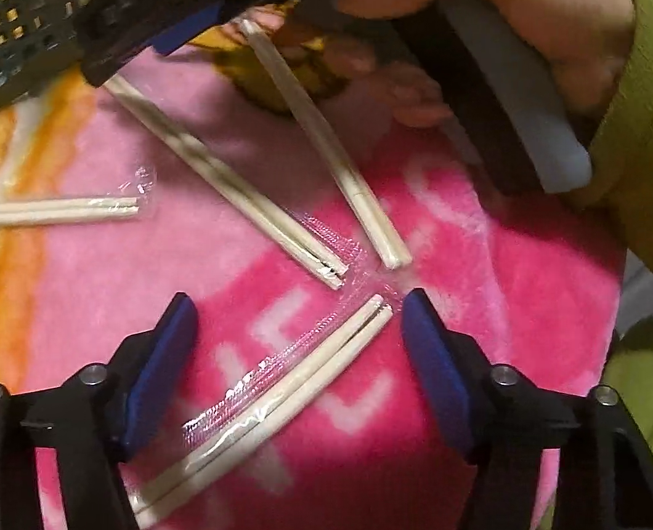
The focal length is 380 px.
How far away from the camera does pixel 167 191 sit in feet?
0.464

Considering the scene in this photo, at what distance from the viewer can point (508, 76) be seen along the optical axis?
0.099m

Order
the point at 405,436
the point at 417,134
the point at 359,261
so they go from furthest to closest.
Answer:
1. the point at 417,134
2. the point at 359,261
3. the point at 405,436

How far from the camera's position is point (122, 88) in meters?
0.166

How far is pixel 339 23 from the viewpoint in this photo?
10.9cm

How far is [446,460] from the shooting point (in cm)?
10.6

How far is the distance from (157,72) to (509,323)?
0.214 m

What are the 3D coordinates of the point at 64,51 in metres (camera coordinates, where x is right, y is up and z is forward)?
(-0.159, 0.125, 0.162)

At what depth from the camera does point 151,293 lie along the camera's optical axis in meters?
0.121

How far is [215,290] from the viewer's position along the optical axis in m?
0.125

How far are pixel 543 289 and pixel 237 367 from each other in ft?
0.391

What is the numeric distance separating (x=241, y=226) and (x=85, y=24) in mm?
92

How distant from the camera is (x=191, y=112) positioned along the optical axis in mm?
166

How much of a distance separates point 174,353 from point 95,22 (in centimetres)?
10.3

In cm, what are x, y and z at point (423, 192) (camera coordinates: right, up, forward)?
(4.0, 2.9, 15.0)

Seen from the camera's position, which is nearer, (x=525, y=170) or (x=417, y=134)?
(x=525, y=170)

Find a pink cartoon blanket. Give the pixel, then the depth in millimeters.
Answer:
(405, 445), 107 millimeters

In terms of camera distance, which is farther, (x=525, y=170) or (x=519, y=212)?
(x=519, y=212)
